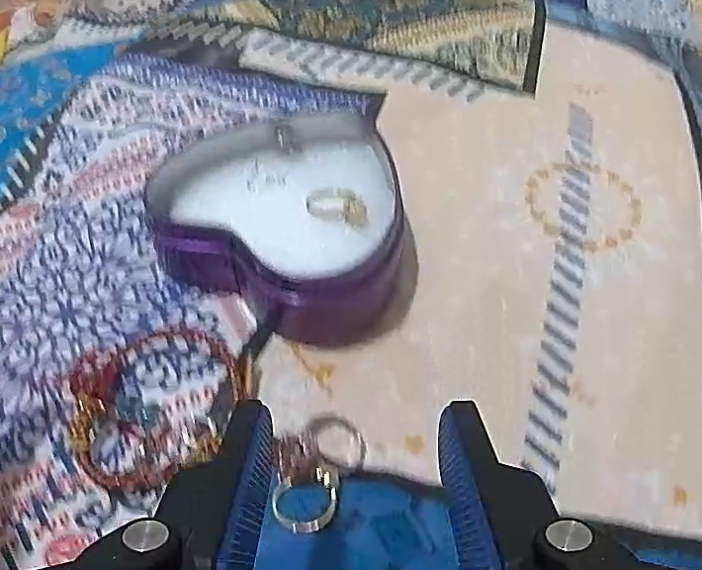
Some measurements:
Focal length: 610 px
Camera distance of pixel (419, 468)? Estimated at 7.1 inches.
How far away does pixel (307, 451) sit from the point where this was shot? Approximately 7.2 inches.
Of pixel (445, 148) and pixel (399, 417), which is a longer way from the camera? The farther one is pixel (445, 148).
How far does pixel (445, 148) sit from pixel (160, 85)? roughly 6.3 inches
